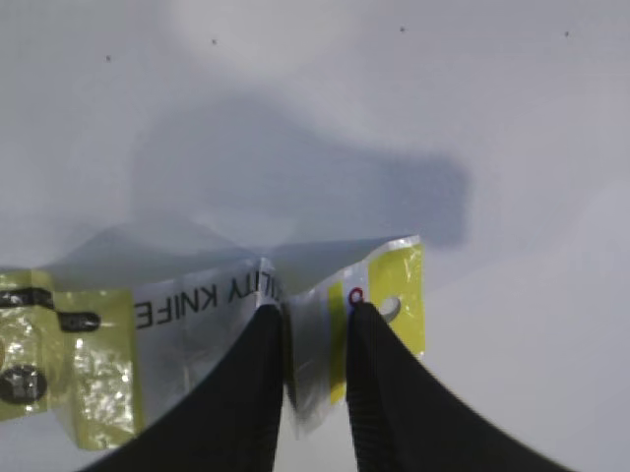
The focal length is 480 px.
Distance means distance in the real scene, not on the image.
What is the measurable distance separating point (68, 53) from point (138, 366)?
0.067 meters

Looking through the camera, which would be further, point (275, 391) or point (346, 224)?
point (346, 224)

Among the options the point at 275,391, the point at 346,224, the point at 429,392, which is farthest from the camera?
the point at 346,224

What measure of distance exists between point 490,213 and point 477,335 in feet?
0.123

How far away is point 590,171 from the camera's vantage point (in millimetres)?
133

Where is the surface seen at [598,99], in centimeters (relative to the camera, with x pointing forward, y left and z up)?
(12.7, -7.4, 3.1)

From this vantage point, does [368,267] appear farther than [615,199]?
No

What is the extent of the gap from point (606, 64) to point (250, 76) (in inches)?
3.57

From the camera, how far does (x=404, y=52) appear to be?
0.113 metres

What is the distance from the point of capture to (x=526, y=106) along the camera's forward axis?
0.123 meters

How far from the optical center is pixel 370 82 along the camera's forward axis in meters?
0.113

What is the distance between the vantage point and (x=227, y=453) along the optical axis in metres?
0.062

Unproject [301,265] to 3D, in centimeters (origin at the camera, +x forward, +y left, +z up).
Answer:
(12.3, 0.4, -1.2)

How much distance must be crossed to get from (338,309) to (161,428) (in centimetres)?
4.8

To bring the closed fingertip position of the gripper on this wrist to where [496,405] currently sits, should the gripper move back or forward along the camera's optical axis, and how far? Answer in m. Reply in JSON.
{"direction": "forward", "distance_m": 0.031}

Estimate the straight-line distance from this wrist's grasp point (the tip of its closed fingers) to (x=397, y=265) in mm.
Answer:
25

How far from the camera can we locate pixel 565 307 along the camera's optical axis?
0.146 m

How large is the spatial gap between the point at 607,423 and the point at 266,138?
0.150m

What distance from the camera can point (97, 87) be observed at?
0.335 feet

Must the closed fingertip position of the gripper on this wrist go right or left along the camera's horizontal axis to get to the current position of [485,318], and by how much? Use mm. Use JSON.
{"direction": "right", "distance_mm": 50}

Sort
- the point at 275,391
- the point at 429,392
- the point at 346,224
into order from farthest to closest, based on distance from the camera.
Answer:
the point at 346,224
the point at 275,391
the point at 429,392

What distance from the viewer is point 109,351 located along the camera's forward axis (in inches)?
4.02

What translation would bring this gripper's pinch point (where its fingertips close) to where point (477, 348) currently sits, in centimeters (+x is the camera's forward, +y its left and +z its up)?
(2.2, -4.9, -1.3)

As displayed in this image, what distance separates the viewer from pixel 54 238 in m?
0.109

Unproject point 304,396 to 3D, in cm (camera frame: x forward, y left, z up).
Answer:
(10.8, 0.3, -4.0)

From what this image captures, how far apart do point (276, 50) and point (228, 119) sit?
0.73 inches

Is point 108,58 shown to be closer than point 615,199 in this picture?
Yes
